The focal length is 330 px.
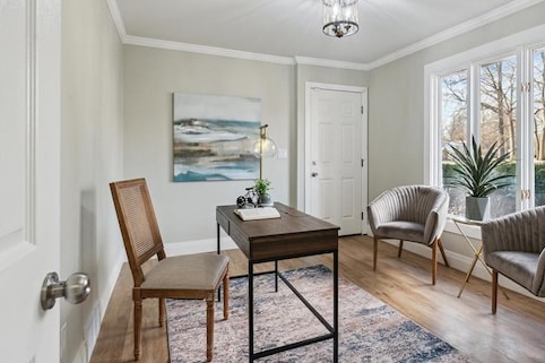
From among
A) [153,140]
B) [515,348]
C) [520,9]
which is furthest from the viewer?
[153,140]

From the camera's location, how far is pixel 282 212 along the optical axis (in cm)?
242

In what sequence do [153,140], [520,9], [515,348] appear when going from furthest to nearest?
[153,140] → [520,9] → [515,348]

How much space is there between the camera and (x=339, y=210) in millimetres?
4676

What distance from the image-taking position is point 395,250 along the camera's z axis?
402cm

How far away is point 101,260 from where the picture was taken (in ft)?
8.51

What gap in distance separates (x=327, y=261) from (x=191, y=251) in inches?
63.3

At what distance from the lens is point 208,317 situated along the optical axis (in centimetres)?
200

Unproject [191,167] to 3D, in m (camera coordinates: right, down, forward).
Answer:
(-0.92, -0.17, 4.04)

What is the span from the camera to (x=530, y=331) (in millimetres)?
2136

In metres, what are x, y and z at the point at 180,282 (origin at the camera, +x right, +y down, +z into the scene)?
(-0.51, 0.57, 2.03)

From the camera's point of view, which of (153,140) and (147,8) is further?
(153,140)

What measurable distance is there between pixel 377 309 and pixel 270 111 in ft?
8.86

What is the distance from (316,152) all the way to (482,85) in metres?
2.14

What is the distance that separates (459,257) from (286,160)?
2.32 metres

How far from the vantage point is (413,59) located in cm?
377

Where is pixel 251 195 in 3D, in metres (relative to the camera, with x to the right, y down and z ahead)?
(-0.16, 0.11, 2.89)

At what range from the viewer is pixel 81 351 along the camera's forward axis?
6.51 ft

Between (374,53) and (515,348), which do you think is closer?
(515,348)

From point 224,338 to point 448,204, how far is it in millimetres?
2395

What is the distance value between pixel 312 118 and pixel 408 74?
4.40ft

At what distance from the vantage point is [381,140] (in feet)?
14.5

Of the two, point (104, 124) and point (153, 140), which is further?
point (153, 140)
